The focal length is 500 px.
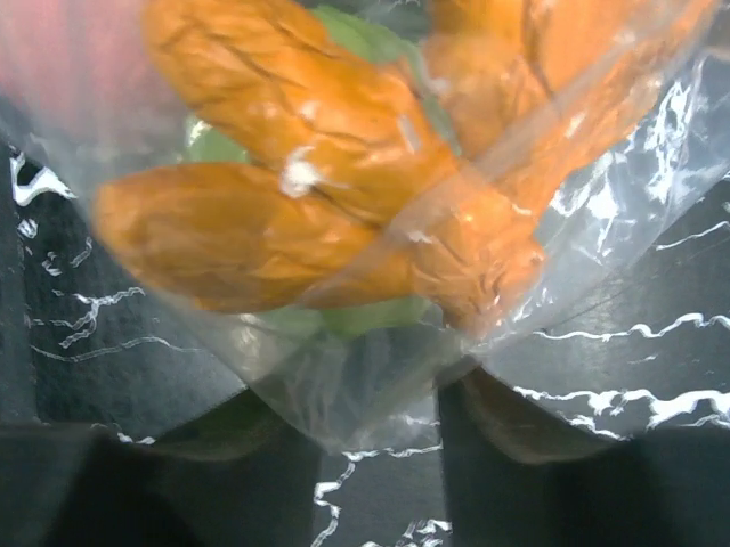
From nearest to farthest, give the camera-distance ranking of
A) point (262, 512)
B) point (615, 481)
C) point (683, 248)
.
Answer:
point (615, 481)
point (262, 512)
point (683, 248)

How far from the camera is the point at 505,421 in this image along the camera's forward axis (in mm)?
82

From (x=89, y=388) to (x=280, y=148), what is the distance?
0.616 ft

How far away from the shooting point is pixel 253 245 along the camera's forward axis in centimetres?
7.3

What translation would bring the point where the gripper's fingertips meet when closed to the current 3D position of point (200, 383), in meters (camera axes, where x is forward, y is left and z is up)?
(0.063, 0.075, -0.026)

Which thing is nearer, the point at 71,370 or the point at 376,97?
the point at 376,97

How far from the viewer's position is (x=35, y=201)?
206mm

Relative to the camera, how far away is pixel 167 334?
0.691 ft

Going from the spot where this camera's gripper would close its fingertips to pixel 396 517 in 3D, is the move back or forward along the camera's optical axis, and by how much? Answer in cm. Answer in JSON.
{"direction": "forward", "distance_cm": 6.8}

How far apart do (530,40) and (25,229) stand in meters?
0.212

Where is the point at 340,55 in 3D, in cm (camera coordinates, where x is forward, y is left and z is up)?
(7.2, 0.3, 3.1)

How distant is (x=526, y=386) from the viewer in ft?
0.695

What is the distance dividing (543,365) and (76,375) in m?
0.199

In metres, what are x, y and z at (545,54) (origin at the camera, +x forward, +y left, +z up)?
(0.076, -0.028, 0.034)

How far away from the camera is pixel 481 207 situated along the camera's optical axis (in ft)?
0.263

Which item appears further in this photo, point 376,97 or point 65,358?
point 65,358

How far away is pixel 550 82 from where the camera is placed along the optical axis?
0.078 metres

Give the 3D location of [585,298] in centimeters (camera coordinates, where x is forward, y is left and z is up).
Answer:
(20.8, -9.5, -1.1)

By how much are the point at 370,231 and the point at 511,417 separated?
0.132 ft

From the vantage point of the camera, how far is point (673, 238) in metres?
0.205

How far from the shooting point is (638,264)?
0.207m

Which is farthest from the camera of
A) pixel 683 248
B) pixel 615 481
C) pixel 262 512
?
pixel 683 248

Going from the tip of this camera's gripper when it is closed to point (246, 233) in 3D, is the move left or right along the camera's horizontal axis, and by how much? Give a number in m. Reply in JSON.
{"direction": "left", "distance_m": 0.022}

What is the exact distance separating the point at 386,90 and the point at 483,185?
0.84 inches

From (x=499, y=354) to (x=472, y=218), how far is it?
5.64 inches

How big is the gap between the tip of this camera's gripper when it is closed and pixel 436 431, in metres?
0.085

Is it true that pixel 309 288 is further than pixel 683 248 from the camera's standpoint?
No
